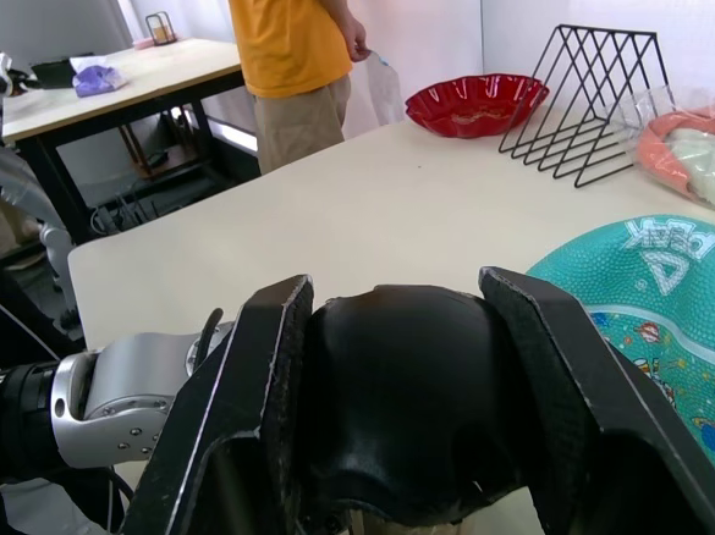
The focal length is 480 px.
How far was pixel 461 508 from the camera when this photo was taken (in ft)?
0.221

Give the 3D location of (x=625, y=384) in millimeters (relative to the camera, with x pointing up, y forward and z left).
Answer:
(-15, 61, -34)

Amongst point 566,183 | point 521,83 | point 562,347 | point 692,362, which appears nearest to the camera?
point 562,347

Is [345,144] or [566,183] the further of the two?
[345,144]

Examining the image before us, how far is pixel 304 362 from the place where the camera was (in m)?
0.080

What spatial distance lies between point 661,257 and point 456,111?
2.270 feet

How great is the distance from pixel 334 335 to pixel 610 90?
0.786m

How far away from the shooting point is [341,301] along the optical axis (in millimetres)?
89

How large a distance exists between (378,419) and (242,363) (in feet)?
0.070

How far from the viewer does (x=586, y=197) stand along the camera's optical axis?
1.863ft

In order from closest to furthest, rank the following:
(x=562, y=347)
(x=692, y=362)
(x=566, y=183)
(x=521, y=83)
(x=562, y=347) < (x=692, y=362) < (x=566, y=183) < (x=521, y=83)

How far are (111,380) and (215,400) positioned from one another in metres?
0.229

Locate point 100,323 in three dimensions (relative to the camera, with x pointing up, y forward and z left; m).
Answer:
(-0.064, 0.543, 0.298)

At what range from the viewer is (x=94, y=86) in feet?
4.722

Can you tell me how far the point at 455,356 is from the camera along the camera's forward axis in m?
0.075

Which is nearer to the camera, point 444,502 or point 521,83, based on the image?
point 444,502

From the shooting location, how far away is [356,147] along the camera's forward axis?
0.830 meters

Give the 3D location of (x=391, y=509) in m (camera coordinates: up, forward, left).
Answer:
(-0.033, 0.065, -0.005)

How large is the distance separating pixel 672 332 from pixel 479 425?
8.59 inches

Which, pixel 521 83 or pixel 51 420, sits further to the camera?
pixel 521 83

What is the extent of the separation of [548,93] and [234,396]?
81.8 cm

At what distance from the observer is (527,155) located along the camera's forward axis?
662 mm

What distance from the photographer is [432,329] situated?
0.079m
